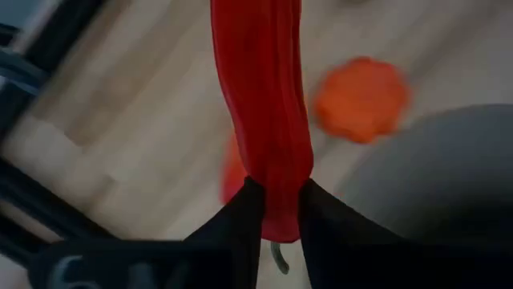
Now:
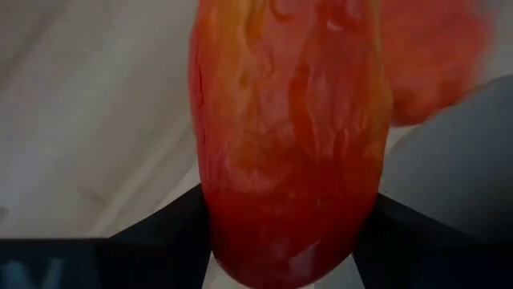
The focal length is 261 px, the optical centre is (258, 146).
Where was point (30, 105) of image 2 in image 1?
[138, 121]
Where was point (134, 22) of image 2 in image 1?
[201, 74]
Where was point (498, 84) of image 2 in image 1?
[441, 115]
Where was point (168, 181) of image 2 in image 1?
[216, 171]
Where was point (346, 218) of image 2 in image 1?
on the gripper
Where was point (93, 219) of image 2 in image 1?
[168, 192]
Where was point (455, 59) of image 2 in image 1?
[386, 110]
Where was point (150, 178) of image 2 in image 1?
[205, 168]
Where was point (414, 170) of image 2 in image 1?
[380, 172]
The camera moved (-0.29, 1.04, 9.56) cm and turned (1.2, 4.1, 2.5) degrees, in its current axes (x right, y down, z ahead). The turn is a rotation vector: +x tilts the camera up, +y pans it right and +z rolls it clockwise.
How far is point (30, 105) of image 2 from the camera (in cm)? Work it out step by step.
In image 1: (138, 121)
Lens distortion: small
Corrected for the turn = (138, 121) rotated by (-1.2, -4.1, -2.5) degrees = (114, 132)
Disparity in x = 114 - 30 = 84 px
Pixels from centre = 114 - 258 = -144 px
Depth = (focal length · move right - pixels from centre · move ahead) / disparity = (261 · (-0.29) - (-144) · 9.56) / 84 = (-75.69 - (-1376.64)) / 84 = 1300.95 / 84 = 15.5 cm
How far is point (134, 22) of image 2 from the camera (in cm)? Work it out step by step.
In image 1: (201, 74)
Lens distortion: small
Corrected for the turn = (201, 74) rotated by (-1.2, -4.1, -2.5) degrees = (178, 82)
Disparity in y = 82 - 22 = 60 px
Pixels from centre = 82 - 146 = -64 px
Depth = (focal length · move down - pixels from centre · move ahead) / disparity = (261 · 1.04 - (-64) · 9.56) / 60 = (271.44 - (-611.84)) / 60 = 883.28 / 60 = 14.7 cm
